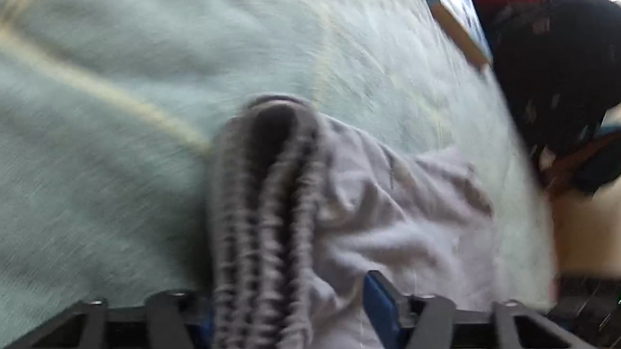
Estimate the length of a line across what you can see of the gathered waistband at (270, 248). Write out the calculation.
Physical size: about 3.3 cm
Edges: (210, 243), (312, 253)
Size in the image = sqrt((312 - 210)^2 + (253 - 243)^2) = 102 px
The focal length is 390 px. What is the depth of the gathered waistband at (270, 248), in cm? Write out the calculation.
Depth = focal length * physical size / size in the image = 390 * 3.3 / 102 = 12.6 cm
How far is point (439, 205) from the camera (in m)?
0.269
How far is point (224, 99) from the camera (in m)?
0.167
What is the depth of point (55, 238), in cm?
9.8
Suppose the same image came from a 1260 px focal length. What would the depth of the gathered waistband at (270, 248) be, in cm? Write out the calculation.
Depth = focal length * physical size / size in the image = 1260 * 3.3 / 102 = 40.8 cm
